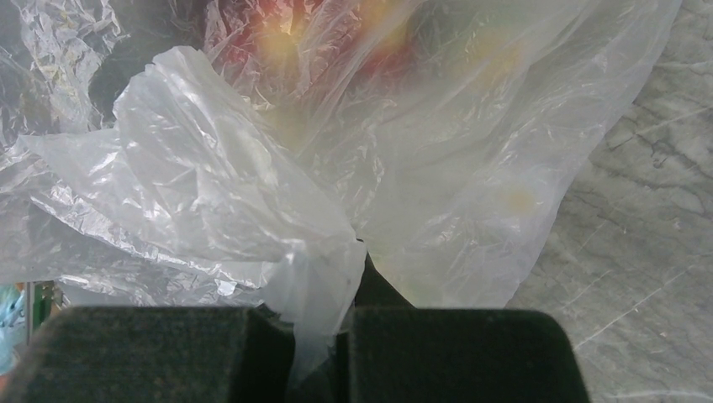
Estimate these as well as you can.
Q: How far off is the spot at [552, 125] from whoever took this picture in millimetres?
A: 195 mm
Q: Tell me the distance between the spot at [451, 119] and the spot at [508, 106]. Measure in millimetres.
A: 33 mm
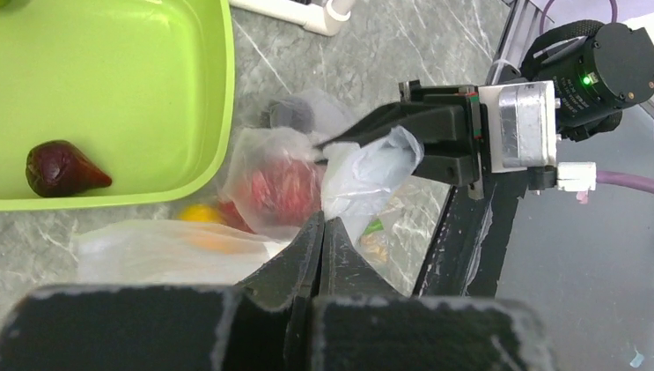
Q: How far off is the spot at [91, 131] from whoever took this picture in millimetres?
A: 387 mm
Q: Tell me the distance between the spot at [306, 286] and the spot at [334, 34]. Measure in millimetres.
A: 493 mm
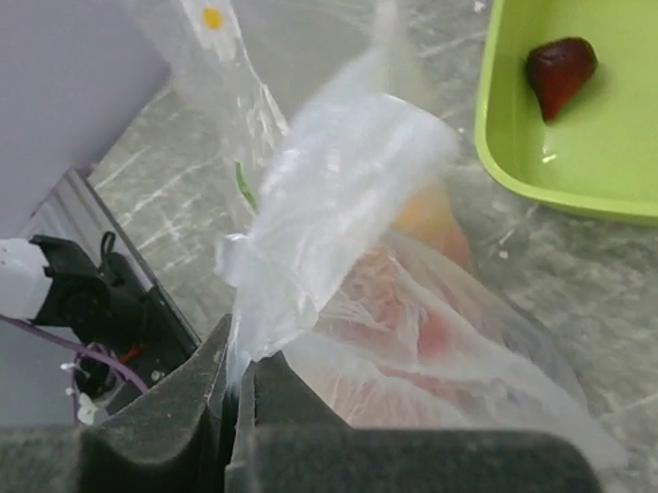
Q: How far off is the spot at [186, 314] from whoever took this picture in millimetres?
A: 621 mm
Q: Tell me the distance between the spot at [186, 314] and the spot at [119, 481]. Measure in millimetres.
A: 602 mm
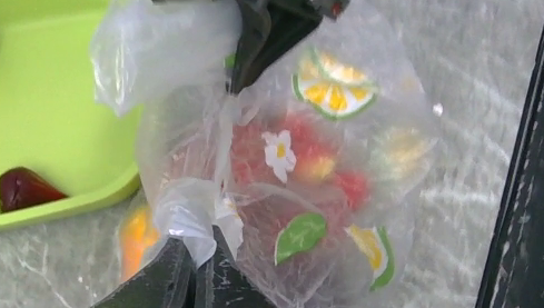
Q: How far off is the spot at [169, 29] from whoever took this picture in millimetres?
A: 241 mm
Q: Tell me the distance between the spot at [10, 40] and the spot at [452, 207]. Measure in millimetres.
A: 488 mm
